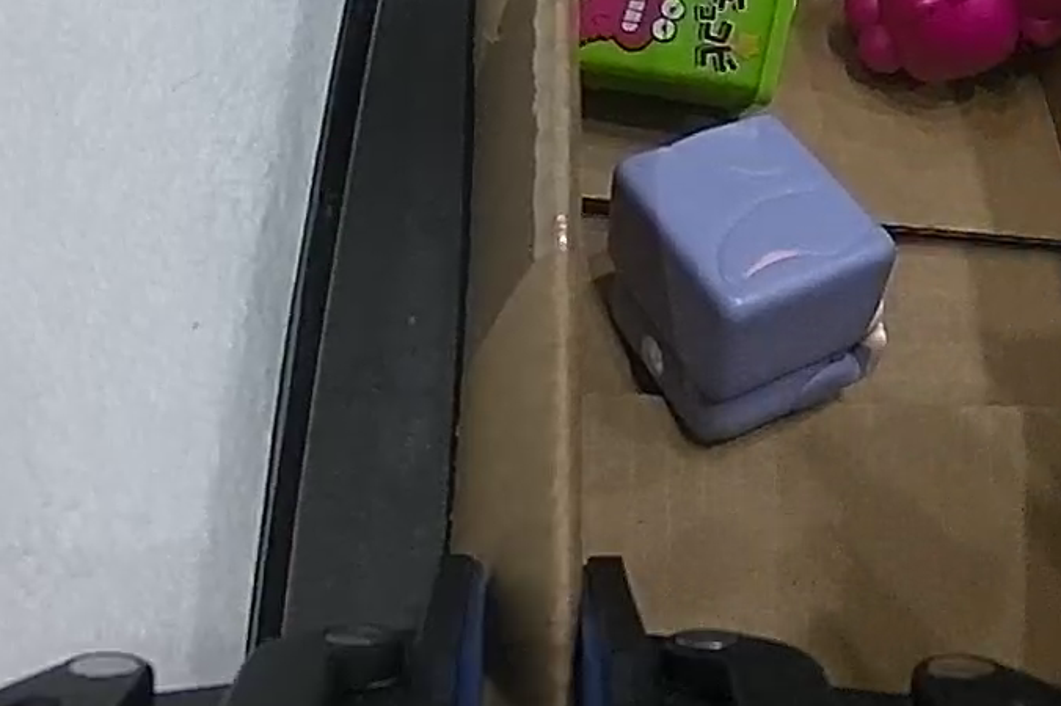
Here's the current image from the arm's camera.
- Which is farther from the spot the photo was taken from, the lavender block toy @ (x=752, y=275) or the black tray @ (x=342, y=531)?
- the black tray
- Edge to edge, how wide is the lavender block toy @ (x=752, y=275)?
- ~6cm
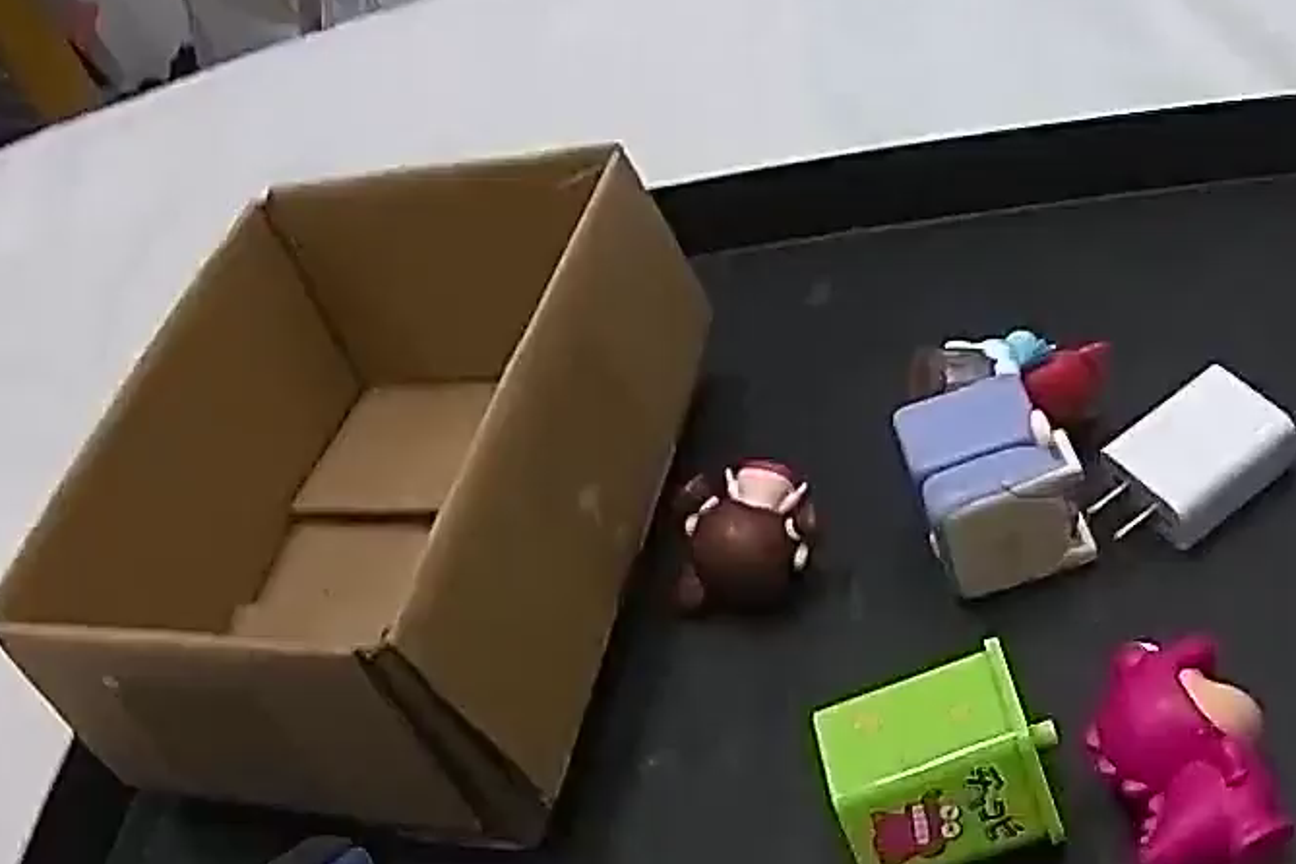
- Which is farther from the spot the photo was taken from, the cardboard box @ (x=332, y=558) or the white charger block @ (x=1213, y=444)?
- the cardboard box
